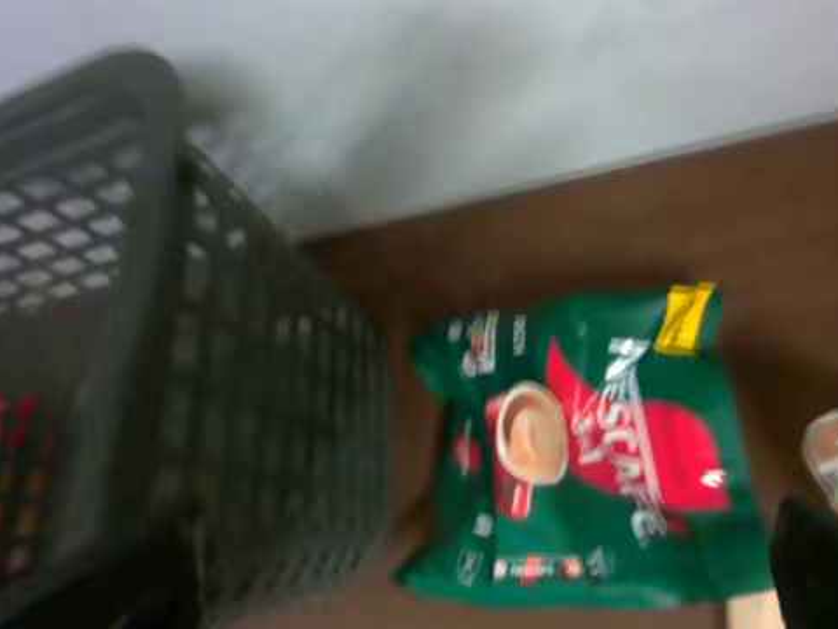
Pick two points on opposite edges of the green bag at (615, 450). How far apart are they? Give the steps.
Real span ≈ 20.3 cm
Opposite edges: (439, 468), (739, 439)
Span in the image = √((739 - 439)² + (468 - 439)²) = 301 px
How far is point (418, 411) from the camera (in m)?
0.47
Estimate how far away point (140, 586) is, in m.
0.08
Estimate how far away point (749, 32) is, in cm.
36.0
